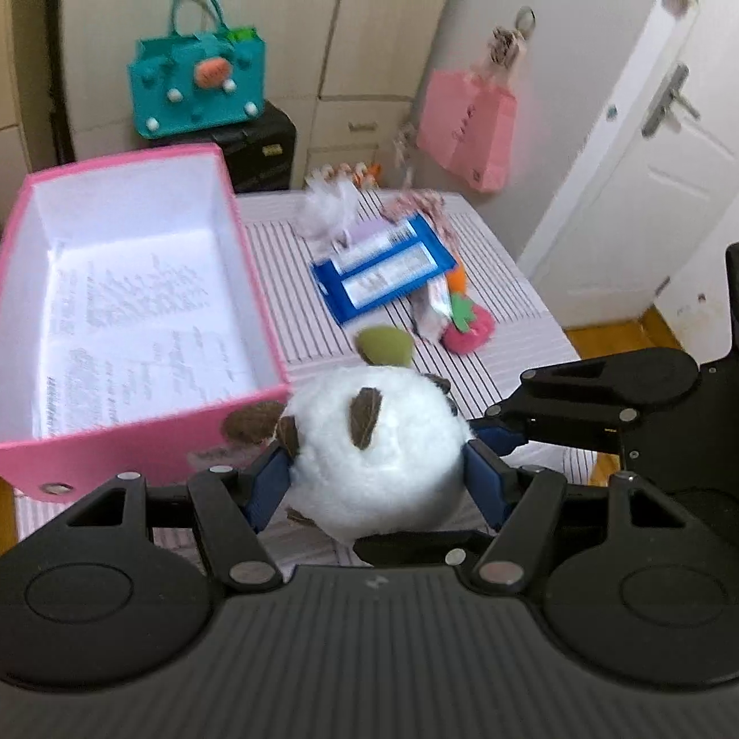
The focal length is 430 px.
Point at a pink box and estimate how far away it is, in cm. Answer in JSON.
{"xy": [128, 329], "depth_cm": 33.9}
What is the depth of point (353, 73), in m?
1.048
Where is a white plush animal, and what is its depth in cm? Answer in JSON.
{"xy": [374, 440], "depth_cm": 13.7}
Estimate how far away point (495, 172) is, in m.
0.963
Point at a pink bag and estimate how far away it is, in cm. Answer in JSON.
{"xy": [469, 111], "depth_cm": 95.1}
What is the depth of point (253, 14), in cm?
76.1
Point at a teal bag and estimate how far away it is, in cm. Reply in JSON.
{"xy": [200, 81], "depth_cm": 68.1}
